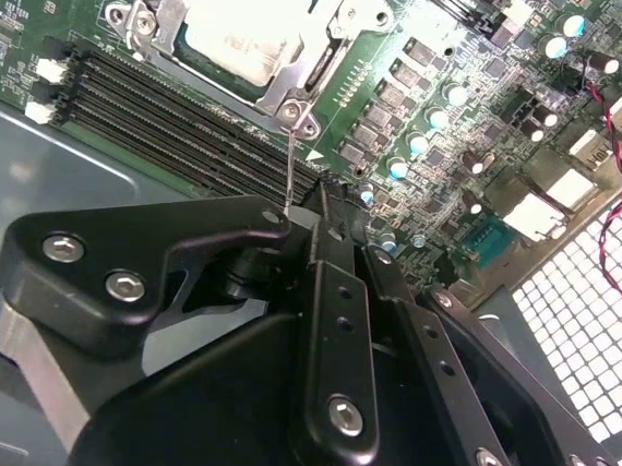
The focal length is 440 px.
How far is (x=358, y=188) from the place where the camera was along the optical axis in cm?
21.5

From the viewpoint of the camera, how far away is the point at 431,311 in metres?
0.11

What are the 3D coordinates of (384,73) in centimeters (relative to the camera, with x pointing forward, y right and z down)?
(18.7, 3.2, -6.9)

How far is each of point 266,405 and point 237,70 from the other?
15.0 centimetres

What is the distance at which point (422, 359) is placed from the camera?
0.276 feet

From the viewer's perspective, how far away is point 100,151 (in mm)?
206

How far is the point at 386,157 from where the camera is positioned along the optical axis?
0.681ft

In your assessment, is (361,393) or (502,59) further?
(502,59)

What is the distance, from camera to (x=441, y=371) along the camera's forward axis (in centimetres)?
8.2

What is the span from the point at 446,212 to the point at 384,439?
170 millimetres

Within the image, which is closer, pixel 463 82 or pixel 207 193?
pixel 463 82

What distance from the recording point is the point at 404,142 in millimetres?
204

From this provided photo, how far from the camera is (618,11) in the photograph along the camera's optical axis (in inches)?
6.81

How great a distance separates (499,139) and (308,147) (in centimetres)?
8.9

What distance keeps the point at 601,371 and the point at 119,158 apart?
0.22 m

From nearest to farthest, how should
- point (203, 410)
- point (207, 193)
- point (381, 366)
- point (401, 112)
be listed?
point (203, 410)
point (381, 366)
point (401, 112)
point (207, 193)

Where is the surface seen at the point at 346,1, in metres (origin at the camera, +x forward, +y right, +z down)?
(0.168, 0.014, -0.091)

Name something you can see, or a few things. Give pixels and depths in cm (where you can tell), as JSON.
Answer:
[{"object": "thin wire locking lever", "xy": [290, 162]}, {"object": "green circuit board", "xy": [479, 109], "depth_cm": 19.5}, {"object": "cpu cover", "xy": [315, 60], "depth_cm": 17.9}]
